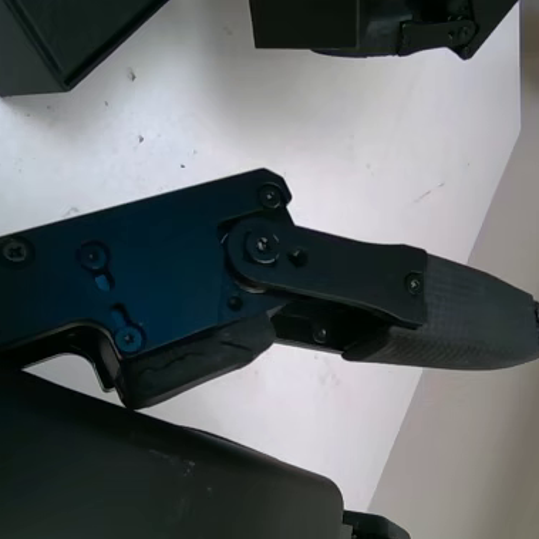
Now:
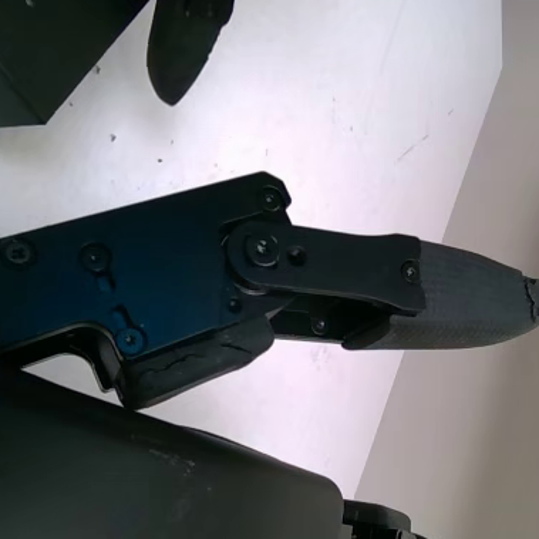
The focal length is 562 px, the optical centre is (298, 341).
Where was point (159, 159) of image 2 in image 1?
[182, 165]
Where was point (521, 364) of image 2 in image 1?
[532, 418]
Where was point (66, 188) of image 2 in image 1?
[94, 177]
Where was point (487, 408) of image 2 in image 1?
[496, 461]
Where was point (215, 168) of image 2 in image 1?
hidden
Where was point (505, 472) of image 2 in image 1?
[512, 528]
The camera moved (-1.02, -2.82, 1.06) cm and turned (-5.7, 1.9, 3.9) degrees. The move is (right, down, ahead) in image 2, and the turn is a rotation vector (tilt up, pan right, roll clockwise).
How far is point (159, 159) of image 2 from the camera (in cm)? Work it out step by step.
In image 1: (182, 165)
Lens distortion: small
With the camera's turn undone = (182, 165) rotated by (5.7, -1.9, -3.9) degrees = (144, 109)
Disparity in y = 109 − 159 = -50 px
Pixels from centre = 109 − 341 = -232 px
Depth = (focal length × move down − pixels from centre × move ahead) ÷ disparity = (562 × (-2.82) − (-232) × 1.06) ÷ (-50) = (-1584.84 − (-245.92)) ÷ (-50) = -1338.92 ÷ (-50) = 26.8 cm
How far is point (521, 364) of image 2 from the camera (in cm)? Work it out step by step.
In image 1: (532, 418)
Lens distortion: small
With the camera's turn undone = (532, 418) rotated by (5.7, -1.9, -3.9) degrees = (512, 346)
Disparity in y = 346 − 364 = -18 px
Pixels from centre = 346 − 341 = 5 px
Depth = (focal length × move down − pixels from centre × move ahead) ÷ disparity = (562 × (-2.82) − 5 × 1.06) ÷ (-18) = (-1584.84 − 5.3) ÷ (-18) = -1590.14 ÷ (-18) = 88.3 cm
